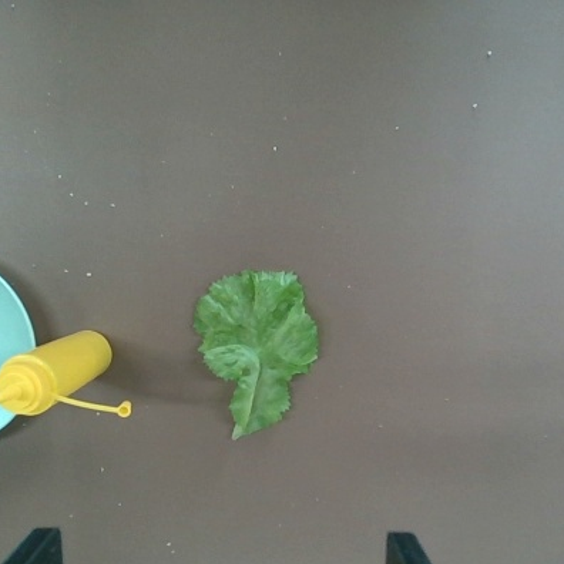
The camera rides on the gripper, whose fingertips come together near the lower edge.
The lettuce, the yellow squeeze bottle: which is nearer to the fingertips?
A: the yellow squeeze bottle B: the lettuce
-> A
